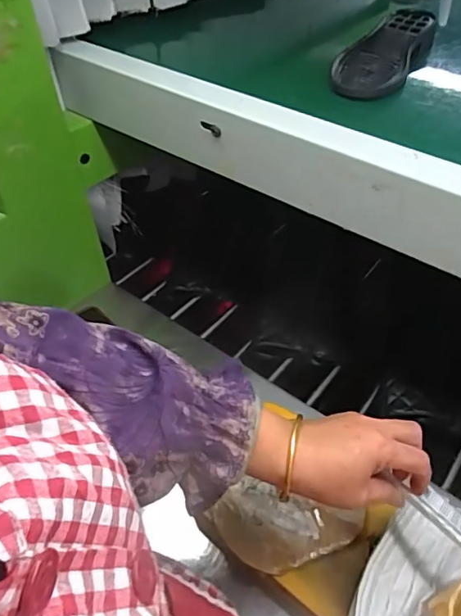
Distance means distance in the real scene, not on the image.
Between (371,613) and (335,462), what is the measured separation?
0.144m

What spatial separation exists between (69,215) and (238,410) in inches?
17.87

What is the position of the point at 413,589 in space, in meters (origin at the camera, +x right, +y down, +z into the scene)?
(0.157, 0.240, 0.440)

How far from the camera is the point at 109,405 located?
0.357m

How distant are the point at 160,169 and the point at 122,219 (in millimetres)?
105

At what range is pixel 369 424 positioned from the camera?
1.289 ft

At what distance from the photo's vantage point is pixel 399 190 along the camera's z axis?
0.401m

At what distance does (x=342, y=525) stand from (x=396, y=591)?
0.081m

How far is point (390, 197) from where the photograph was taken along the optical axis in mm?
411

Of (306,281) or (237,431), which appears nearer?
(237,431)

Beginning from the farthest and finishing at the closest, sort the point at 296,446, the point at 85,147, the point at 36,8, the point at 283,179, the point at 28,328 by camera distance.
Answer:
the point at 85,147 → the point at 36,8 → the point at 283,179 → the point at 296,446 → the point at 28,328

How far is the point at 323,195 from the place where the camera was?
1.509ft

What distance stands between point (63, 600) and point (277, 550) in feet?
1.028

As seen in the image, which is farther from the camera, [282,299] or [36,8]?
[282,299]

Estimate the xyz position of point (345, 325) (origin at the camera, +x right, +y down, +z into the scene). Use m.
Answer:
(0.222, 0.032, 0.953)

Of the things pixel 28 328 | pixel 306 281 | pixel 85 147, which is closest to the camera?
pixel 28 328

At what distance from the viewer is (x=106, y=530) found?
25.3 centimetres

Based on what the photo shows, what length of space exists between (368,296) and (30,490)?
2.536 feet

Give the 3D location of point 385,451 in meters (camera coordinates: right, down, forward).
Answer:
(0.116, 0.106, 0.376)

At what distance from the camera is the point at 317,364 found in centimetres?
71.6

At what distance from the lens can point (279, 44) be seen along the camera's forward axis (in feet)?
3.007

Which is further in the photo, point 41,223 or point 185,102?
point 41,223

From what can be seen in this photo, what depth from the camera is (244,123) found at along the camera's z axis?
0.470 metres
